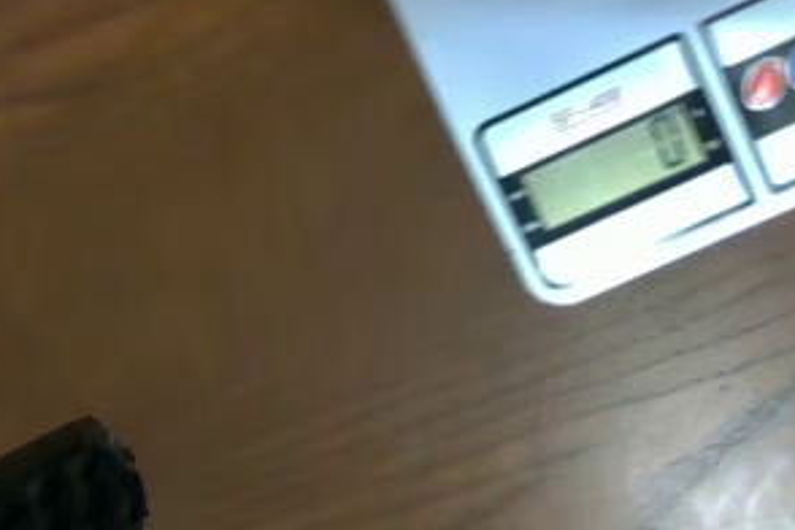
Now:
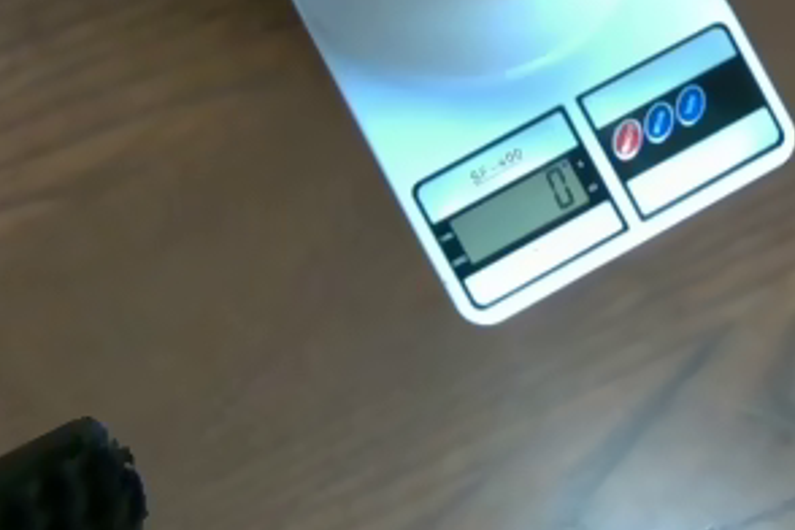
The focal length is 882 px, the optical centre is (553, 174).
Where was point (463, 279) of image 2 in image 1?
[533, 250]
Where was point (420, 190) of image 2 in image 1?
[486, 133]
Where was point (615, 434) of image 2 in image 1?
[709, 443]
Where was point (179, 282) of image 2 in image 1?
[195, 214]
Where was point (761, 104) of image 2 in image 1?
out of view
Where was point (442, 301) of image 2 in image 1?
[505, 274]
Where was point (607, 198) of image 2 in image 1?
[729, 160]
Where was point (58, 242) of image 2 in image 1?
[54, 154]
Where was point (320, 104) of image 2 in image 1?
[366, 1]
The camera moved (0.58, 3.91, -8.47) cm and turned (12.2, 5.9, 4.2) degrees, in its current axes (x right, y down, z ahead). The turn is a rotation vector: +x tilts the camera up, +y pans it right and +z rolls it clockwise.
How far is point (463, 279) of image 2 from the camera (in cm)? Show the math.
Match in image 1: (533, 250)
Lens distortion: small
Corrected for the turn = (533, 250) rotated by (-12.2, -5.9, -4.2) degrees = (452, 452)
Parallax in y = 452 - 279 = 173 px
Pixels from centre = 452 - 174 = 278 px
Depth = (focal length * move down - pixels from centre * move ahead) / parallax = (882 * 3.91 - 278 * (-8.47)) / 173 = (3448.62 - (-2354.66)) / 173 = 5803.28 / 173 = 33.5 cm
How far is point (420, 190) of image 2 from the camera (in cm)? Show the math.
Match in image 1: (486, 133)
Lens distortion: small
Corrected for the turn = (486, 133) rotated by (-12.2, -5.9, -4.2) degrees = (396, 332)
Parallax in y = 332 - 190 = 142 px
Pixels from centre = 332 - 174 = 158 px
Depth = (focal length * move down - pixels from centre * move ahead) / parallax = (882 * 3.91 - 158 * (-8.47)) / 142 = (3448.62 - (-1338.26)) / 142 = 4786.88 / 142 = 33.7 cm
